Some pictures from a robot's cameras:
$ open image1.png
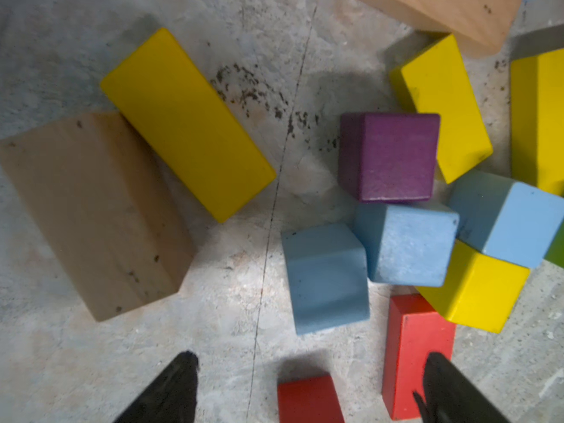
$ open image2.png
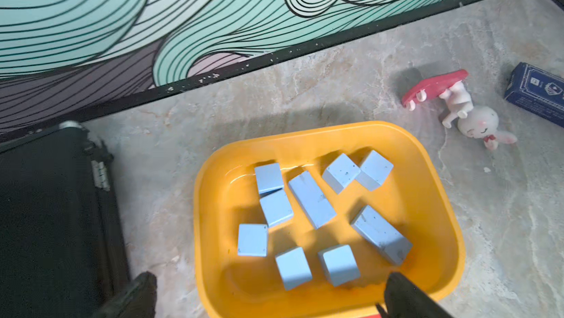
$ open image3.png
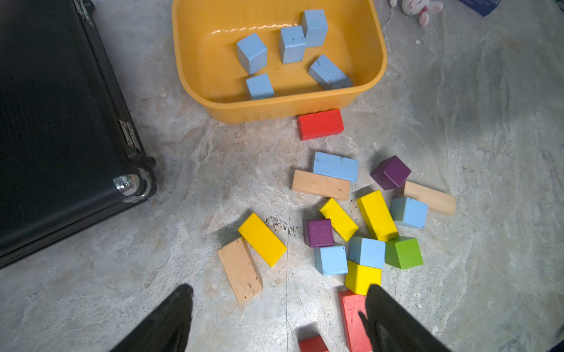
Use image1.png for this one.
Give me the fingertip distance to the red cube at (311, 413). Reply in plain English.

The distance from the fingertips to the red cube at (311, 413) is 5.9 cm.

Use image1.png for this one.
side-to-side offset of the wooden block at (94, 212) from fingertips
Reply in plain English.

Centering the tool tip on the wooden block at (94, 212) calls for a sideways translation of 6.6 cm to the left.

